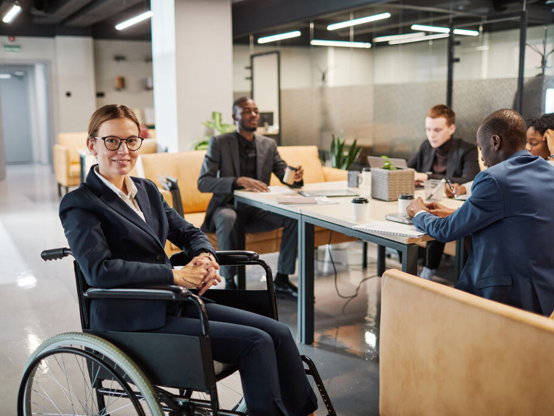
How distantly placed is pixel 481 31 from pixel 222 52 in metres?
2.85

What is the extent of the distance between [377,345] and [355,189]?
111 centimetres

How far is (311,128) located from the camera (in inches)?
299

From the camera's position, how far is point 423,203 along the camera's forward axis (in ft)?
8.34

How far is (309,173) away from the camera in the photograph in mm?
4891

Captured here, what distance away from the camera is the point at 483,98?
5196 millimetres

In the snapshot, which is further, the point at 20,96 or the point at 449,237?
the point at 20,96

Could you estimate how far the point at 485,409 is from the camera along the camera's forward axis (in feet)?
5.03

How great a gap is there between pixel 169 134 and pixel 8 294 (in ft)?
9.75

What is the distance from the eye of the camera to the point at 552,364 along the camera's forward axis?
1.37 metres

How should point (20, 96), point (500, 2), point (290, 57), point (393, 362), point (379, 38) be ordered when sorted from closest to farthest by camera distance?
point (393, 362)
point (500, 2)
point (379, 38)
point (290, 57)
point (20, 96)

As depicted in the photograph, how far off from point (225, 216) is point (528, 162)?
6.79ft

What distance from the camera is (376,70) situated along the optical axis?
20.6 feet

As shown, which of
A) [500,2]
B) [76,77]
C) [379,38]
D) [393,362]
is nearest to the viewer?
[393,362]

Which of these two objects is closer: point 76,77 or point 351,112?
point 351,112

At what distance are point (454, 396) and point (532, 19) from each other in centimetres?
417

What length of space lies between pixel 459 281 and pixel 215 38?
194 inches

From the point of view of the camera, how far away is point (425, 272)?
3754 mm

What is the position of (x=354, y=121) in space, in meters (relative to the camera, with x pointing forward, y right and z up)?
(6.78, 0.98, 1.09)

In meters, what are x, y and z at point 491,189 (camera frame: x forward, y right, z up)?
(1.91, 0.76, 0.07)

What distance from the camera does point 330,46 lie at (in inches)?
275

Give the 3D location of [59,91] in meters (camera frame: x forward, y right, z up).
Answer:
(11.88, -4.83, 2.59)
